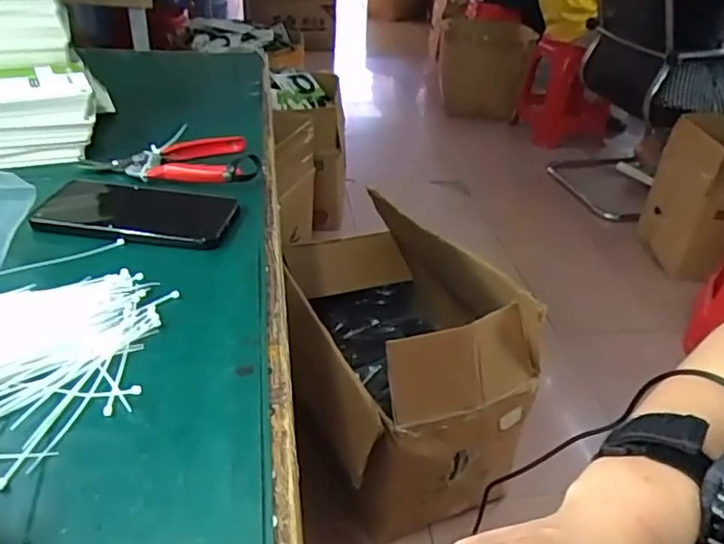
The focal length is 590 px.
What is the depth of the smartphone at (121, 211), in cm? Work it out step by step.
Opposite edges: (42, 203), (231, 225)
Actual size across the line of sight ~ 16.3 cm
Size in the image = sqrt((231 - 42)**2 + (225 - 203)**2) = 190 px
Depth = focal length * actual size / size in the image = 590 * 16.3 / 190 = 50.6 cm
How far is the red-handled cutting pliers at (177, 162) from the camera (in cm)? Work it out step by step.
Opposite edges: (113, 164), (245, 149)
Actual size across the line of sight ~ 13.3 cm
Size in the image = sqrt((245 - 113)**2 + (164 - 149)**2) = 133 px
Depth = focal length * actual size / size in the image = 590 * 13.3 / 133 = 59.0 cm
